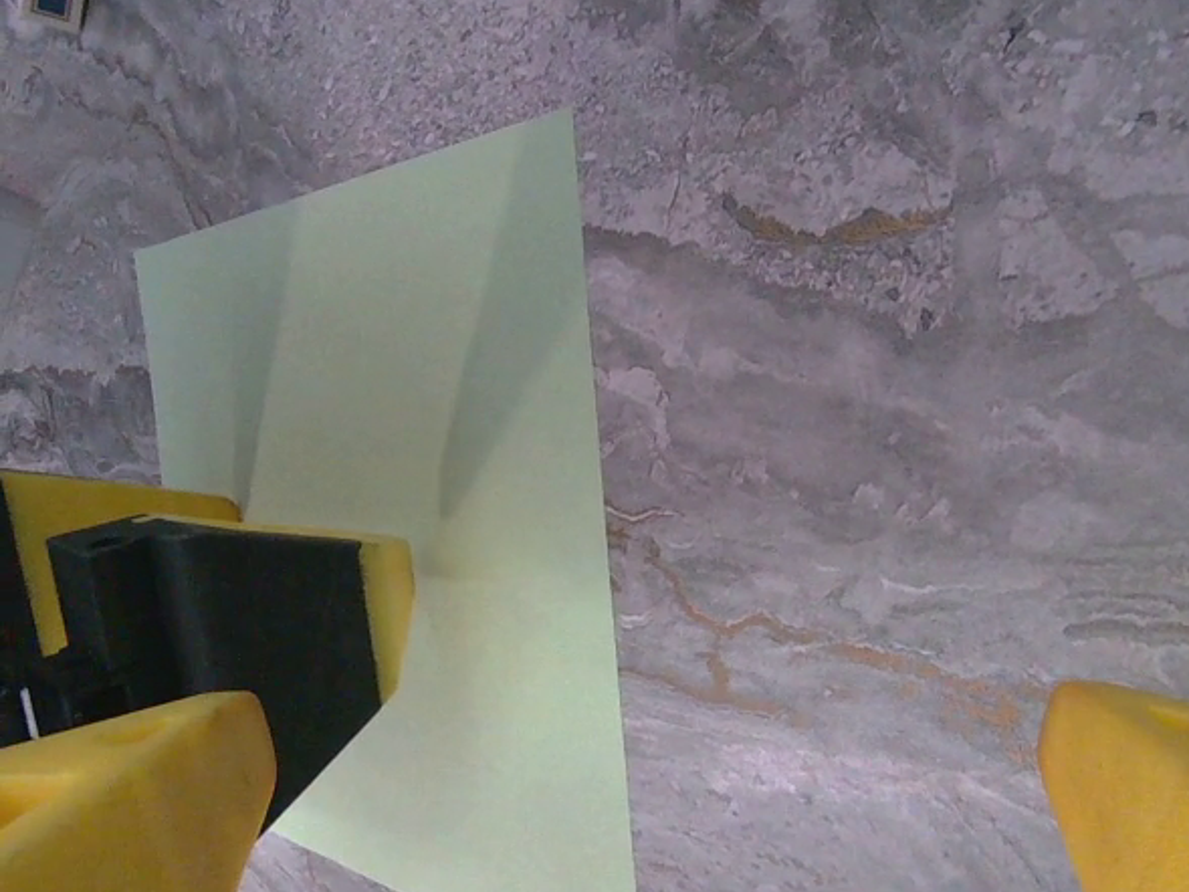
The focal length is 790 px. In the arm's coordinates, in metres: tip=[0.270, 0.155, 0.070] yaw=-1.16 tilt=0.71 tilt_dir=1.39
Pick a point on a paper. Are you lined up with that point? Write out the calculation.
Paper: at (370, 352)
Spot straight below the gripper: (839, 609)
Error right in the picture ≈ -0.125 m
Error up in the picture ≈ 0.050 m
Picture right, in the arm's axes = (cos(yaw), sin(yaw)) = (cos(-1.16), sin(-1.16)) = (0.399, -0.917)
Picture up, in the arm's axes = (-sin(yaw), cos(yaw)) = (0.917, 0.399)
Move = error right · picture right + error up · picture up = -0.125 · (0.399, -0.917) + 0.050 · (0.917, 0.399) = (-0.004, 0.135) m
Goal = tip + move = (0.270, 0.155) + (-0.004, 0.135) = (0.266, 0.290) m
Distance to move = √((-0.004)² + 0.135²) = 0.135 m
Lined up (within 0.02 m)? 0.135 ≥ 0.02, so no
